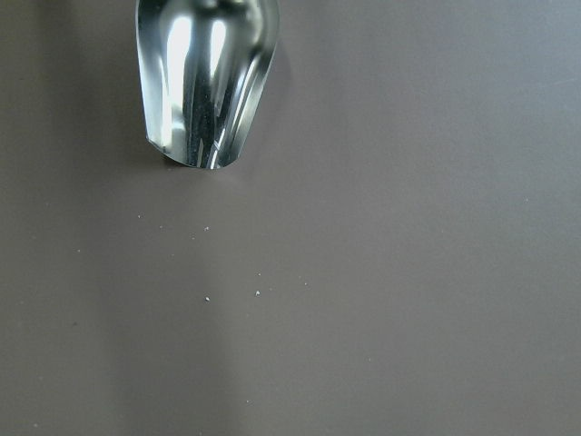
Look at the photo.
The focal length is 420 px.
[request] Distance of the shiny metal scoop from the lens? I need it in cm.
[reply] 29.5 centimetres
